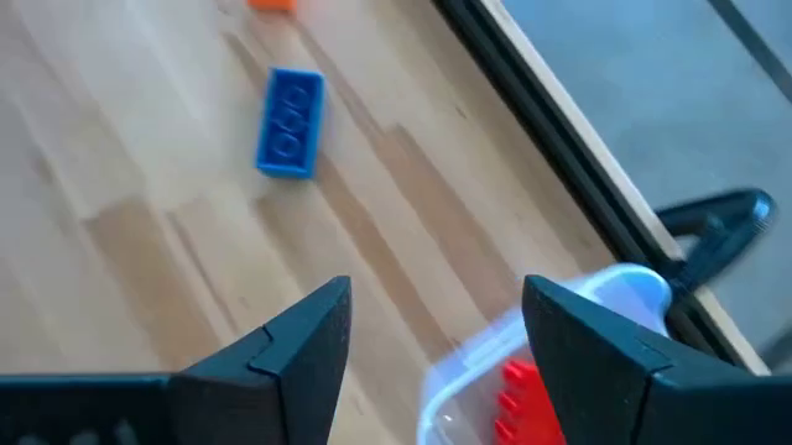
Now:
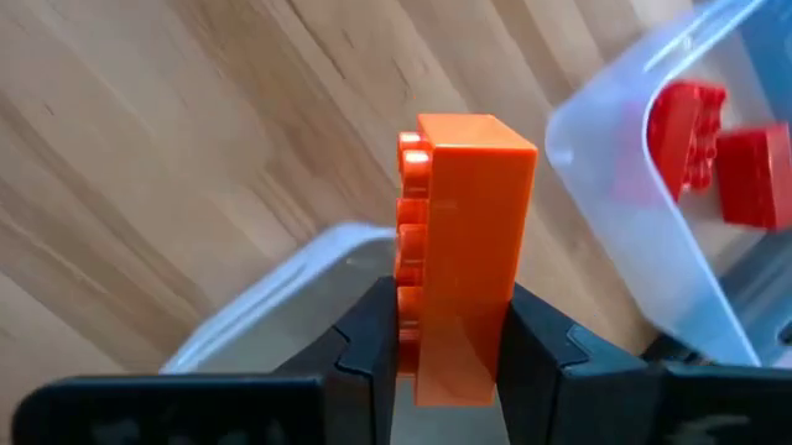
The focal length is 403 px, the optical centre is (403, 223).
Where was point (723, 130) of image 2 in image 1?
hidden
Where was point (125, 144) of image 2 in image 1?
[54, 373]
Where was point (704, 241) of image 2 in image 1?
out of view
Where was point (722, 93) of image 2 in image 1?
hidden
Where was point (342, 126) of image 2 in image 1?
hidden
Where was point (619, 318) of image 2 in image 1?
out of view
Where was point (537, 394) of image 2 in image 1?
on the gripper
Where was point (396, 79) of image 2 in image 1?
hidden
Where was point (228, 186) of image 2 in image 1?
hidden
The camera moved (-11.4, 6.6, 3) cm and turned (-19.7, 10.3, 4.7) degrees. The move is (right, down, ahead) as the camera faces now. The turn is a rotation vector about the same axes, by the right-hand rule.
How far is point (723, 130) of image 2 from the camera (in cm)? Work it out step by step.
Same point in image 1: hidden, so can't triangulate
Depth ≈ 26.9 cm
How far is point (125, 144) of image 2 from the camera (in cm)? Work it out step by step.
Same point in image 1: (54, 373)
Lens distortion: small
With the camera's turn undone = (54, 373) rotated by (19.7, -10.3, -4.7) degrees = (-47, 275)
Shift in x = -47 - 125 = -172 px
Pixels from centre = -47 - 403 = -450 px
Depth = (focal length * move right - pixels from centre * move ahead) / shift = (403 * (-11.4) - (-450) * 3) / (-172) = (-4594.2 - (-1350)) / (-172) = -3244.2 / (-172) = 18.9 cm
